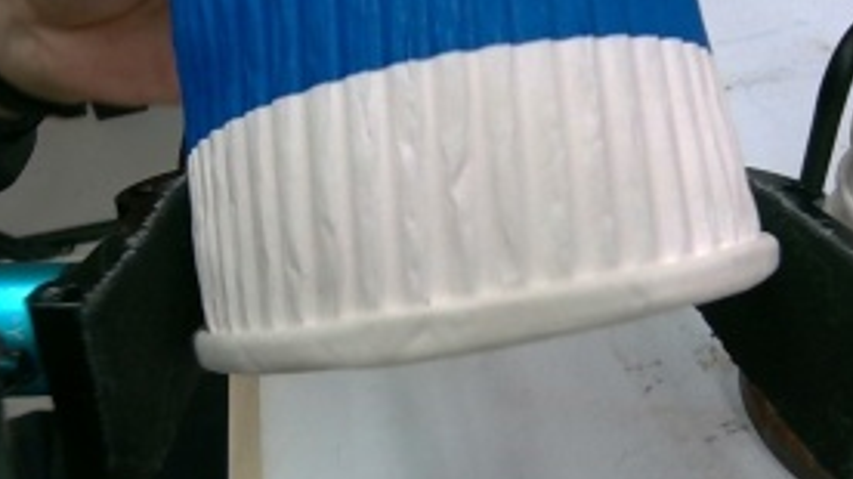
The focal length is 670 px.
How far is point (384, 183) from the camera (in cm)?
6.7
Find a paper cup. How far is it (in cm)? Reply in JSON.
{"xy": [468, 190], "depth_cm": 6.6}
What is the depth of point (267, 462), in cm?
24.7
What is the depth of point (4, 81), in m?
0.24
